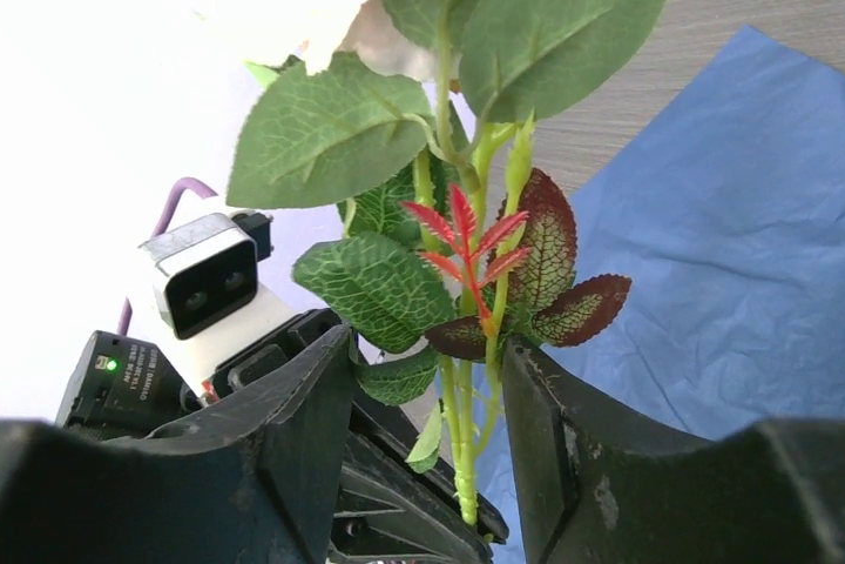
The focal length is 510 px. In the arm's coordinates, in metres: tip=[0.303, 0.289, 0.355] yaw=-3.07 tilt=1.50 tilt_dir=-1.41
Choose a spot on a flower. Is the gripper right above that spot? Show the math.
Flower: pixel (318, 28)
Where the gripper would land: (426, 341)
Gap right in the picture ≈ 0.046 m, after correcting for the viewing angle (in raw pixels, the point is left of the landing spot)
Gap up in the picture ≈ 0.030 m
Picture right, in the arm's axes = (cos(yaw), sin(yaw)) = (cos(-3.07), sin(-3.07)) = (-0.997, -0.072)
Picture up, in the arm's axes = (-sin(yaw), cos(yaw)) = (0.072, -0.997)
Move = gap right × picture right + gap up × picture up = 0.046 × (-0.997, -0.072) + 0.030 × (0.072, -0.997) = (-0.044, -0.033) m
Goal = tip + move = (0.303, 0.289) + (-0.044, -0.033) = (0.259, 0.256) m
Length of the move = √((-0.044)² + (-0.033)²) = 0.055 m
Lined up (within 0.02 m)? 0.055 ≥ 0.02, so no
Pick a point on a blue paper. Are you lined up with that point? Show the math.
Blue paper: pixel (757, 208)
Where the gripper would land: (426, 341)
Gap right in the picture ≈ 0.033 m
Gap up in the picture ≈ 0.213 m
Picture right, in the arm's axes = (cos(yaw), sin(yaw)) = (cos(-3.07), sin(-3.07)) = (-0.997, -0.072)
Picture up, in the arm's axes = (-sin(yaw), cos(yaw)) = (0.072, -0.997)
Move = gap right × picture right + gap up × picture up = 0.033 × (-0.997, -0.072) + 0.213 × (0.072, -0.997) = (-0.018, -0.215) m
Goal = tip + move = (0.303, 0.289) + (-0.018, -0.215) = (0.285, 0.074) m
Length of the move = √((-0.018)² + (-0.215)²) = 0.216 m
Lined up (within 0.02 m)? 0.216 ≥ 0.02, so no
